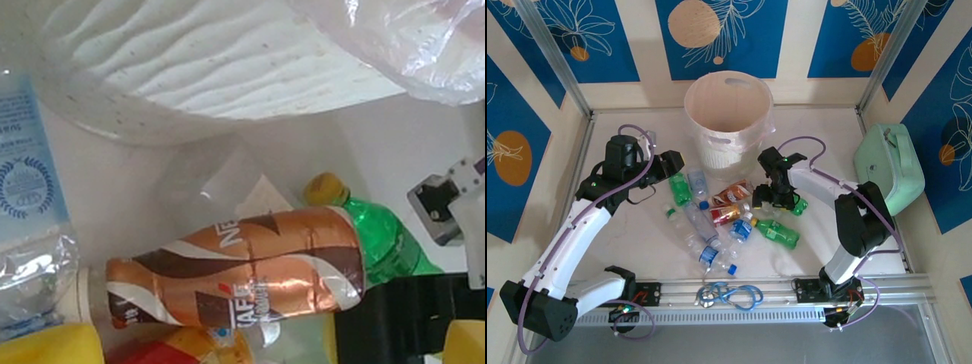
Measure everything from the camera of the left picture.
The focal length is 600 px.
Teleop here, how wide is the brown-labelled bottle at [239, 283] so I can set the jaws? Roughly 5.5 centimeters.
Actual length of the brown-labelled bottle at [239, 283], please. Around 13.5 centimeters long.
